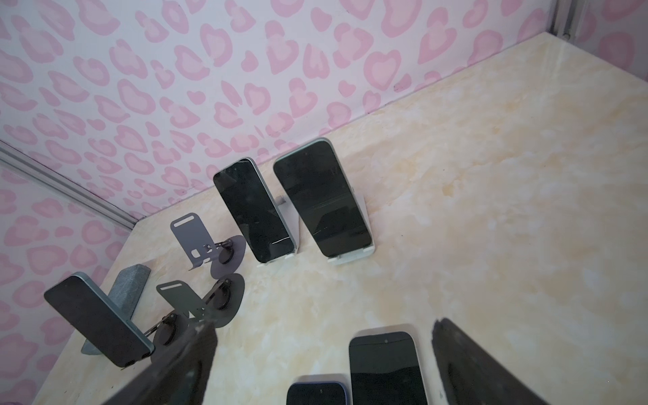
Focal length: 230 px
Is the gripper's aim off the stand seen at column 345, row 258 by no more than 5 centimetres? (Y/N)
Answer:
N
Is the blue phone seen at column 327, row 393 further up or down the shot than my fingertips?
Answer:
down
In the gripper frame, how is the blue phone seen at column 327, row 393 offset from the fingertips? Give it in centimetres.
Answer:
right 0.5 centimetres / down 18.0 centimetres / forward 6.6 centimetres
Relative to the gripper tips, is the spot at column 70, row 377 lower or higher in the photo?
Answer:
lower
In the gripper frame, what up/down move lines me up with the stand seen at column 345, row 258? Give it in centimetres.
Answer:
down 11.2 centimetres
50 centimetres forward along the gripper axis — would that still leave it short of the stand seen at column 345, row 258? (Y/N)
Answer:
N
